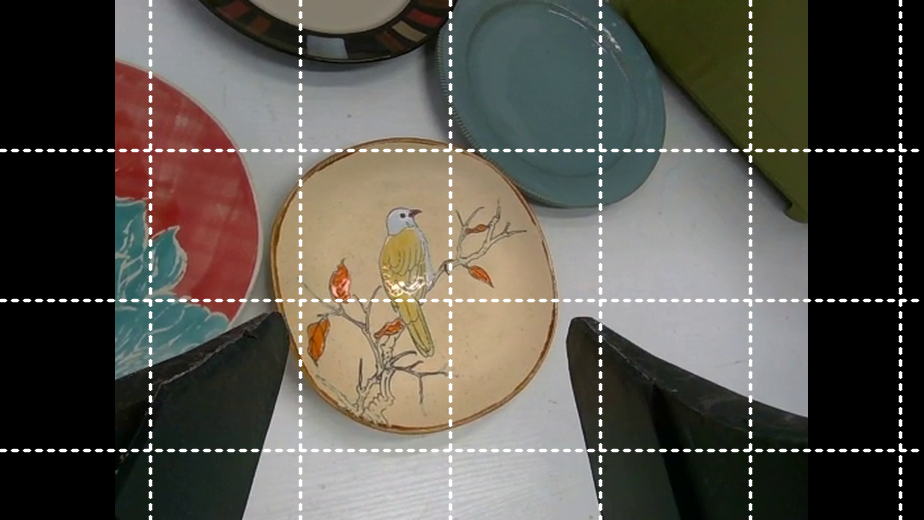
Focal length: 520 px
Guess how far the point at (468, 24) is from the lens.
Measured from the camera, the point at (468, 24) is 41 cm away.
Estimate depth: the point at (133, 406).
The range from the camera to the point at (133, 406) is 8 cm.
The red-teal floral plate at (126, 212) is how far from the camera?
In camera coordinates, the red-teal floral plate at (126, 212) has a depth of 29 cm.
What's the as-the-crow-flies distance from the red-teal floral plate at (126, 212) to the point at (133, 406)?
The distance separating the red-teal floral plate at (126, 212) and the point at (133, 406) is roughly 26 cm.
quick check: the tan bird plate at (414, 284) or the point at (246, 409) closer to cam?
When the tan bird plate at (414, 284) and the point at (246, 409) are compared by distance to the camera, the closer is the point at (246, 409).
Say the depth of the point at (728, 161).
The camera sees the point at (728, 161) at a depth of 52 cm.
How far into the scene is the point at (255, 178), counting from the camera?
The camera is separated from the point at (255, 178) by 34 cm.
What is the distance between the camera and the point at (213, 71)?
Along the camera's viewing axis, the point at (213, 71) is 34 cm out.
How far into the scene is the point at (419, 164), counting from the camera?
Measured from the camera, the point at (419, 164) is 37 cm away.
